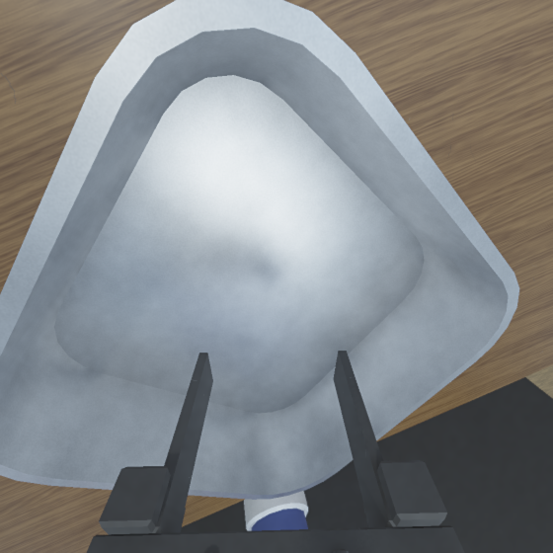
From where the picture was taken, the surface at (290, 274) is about 7.2 inches away.
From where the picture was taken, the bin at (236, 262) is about 6.6 inches away.
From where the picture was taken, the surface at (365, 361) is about 8.7 inches away.
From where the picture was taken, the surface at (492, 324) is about 6.2 inches away.
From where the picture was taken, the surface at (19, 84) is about 4.3 inches away.
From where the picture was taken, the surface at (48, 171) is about 4.9 inches away.
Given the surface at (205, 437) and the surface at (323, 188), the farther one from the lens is the surface at (205, 437).
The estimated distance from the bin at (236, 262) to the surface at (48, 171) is 4.1 inches.
